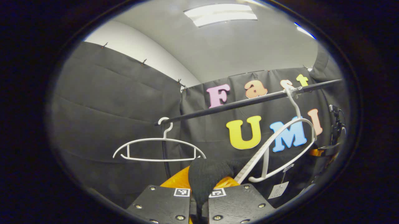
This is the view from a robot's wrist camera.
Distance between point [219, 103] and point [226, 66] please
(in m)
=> Best guess: 2.008 m.
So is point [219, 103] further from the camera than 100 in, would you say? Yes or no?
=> No
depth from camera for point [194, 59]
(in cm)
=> I'd say 236.1 cm.
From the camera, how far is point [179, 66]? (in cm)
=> 230.3 cm from the camera.
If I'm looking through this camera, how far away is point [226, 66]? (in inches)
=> About 96.6 in from the camera.
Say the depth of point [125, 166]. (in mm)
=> Around 490 mm.
